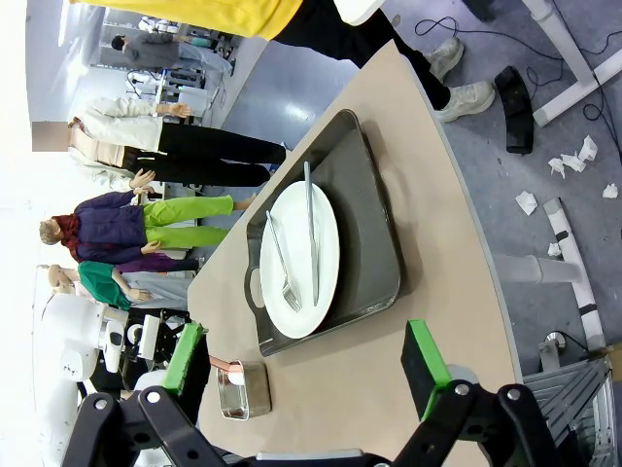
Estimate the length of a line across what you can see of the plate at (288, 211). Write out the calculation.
Real size ~ 25.0 cm
Opposite edges: (293, 338), (305, 187)
Size in the image = sqrt((305 - 293)**2 + (338 - 187)**2) = 151 px
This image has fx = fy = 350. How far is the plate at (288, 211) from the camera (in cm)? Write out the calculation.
Distance from the camera = focal length * real size / size in the image = 350 * 25.0 / 151 = 57.9 cm
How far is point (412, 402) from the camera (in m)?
0.369
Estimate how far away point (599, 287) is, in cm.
84.8
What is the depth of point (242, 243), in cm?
85.4
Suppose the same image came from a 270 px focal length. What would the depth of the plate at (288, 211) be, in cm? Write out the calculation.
Distance from the camera = focal length * real size / size in the image = 270 * 25.0 / 151 = 44.7 cm
